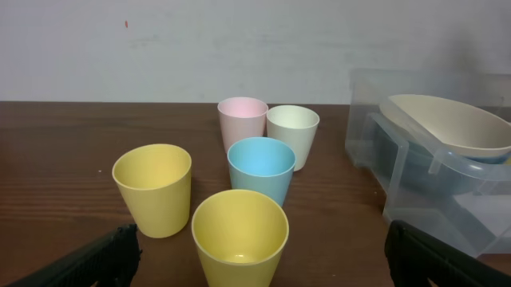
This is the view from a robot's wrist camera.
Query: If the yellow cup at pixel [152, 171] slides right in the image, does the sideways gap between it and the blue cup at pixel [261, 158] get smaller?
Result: Yes
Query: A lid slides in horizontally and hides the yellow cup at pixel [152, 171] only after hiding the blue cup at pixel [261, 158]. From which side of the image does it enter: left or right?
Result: Right
